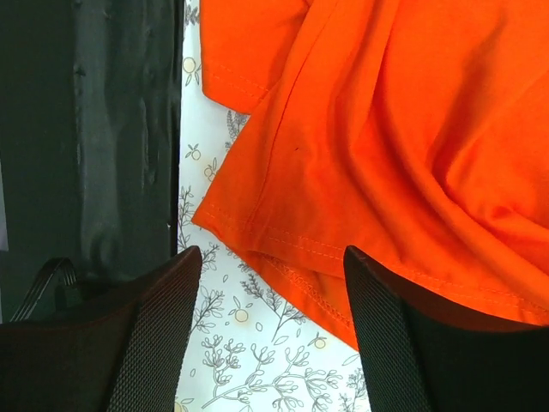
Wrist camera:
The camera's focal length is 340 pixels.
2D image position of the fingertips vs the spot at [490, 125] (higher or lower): Lower
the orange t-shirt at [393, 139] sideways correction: Right: 64 millimeters
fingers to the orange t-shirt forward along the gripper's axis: 62 millimeters
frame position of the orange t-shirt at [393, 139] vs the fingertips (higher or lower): Higher
